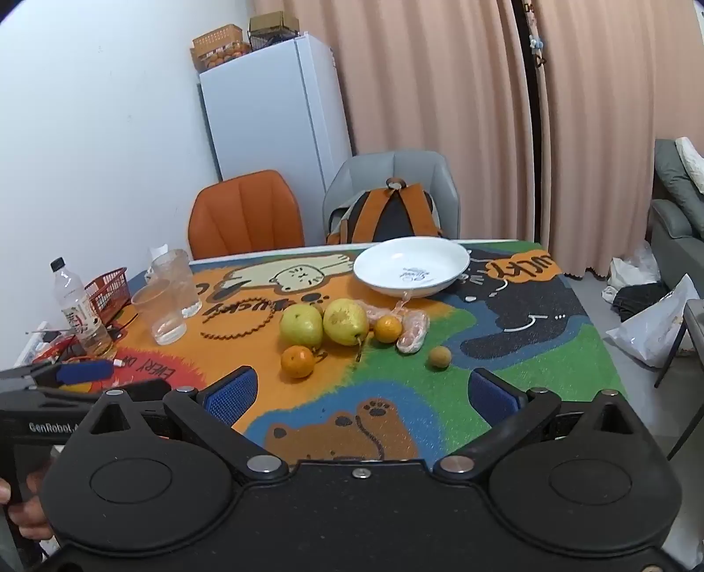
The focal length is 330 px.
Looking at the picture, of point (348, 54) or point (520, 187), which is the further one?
point (520, 187)

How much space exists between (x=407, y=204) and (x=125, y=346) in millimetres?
846

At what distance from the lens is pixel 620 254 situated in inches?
63.56

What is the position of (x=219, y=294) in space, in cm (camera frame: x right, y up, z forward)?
(-30.9, -0.9, 66.8)

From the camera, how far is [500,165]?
1.552 m

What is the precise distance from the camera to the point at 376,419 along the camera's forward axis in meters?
0.339

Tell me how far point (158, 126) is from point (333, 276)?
100.9 cm

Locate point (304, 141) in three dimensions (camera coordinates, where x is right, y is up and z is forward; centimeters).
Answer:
(-23.4, 61.1, 123.7)

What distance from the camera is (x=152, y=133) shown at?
0.957 metres

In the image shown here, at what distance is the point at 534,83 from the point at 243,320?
1.731m

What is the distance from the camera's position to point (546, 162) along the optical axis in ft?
4.708

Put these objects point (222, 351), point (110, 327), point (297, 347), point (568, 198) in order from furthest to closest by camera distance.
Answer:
1. point (568, 198)
2. point (110, 327)
3. point (222, 351)
4. point (297, 347)

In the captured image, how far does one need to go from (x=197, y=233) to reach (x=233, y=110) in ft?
1.831

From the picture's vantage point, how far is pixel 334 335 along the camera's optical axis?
42.8 cm

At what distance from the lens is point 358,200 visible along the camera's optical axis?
3.486ft

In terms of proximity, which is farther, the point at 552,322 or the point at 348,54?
the point at 348,54

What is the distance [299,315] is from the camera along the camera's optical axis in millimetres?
440

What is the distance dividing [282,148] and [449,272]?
3.323 ft

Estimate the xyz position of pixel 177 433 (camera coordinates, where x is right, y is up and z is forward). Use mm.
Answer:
(-52, -41, 76)

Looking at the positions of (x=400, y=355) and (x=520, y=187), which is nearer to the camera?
(x=400, y=355)

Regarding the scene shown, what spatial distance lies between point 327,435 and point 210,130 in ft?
4.864

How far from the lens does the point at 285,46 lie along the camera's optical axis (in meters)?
1.029

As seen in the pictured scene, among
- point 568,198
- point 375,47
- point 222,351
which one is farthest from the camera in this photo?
point 568,198
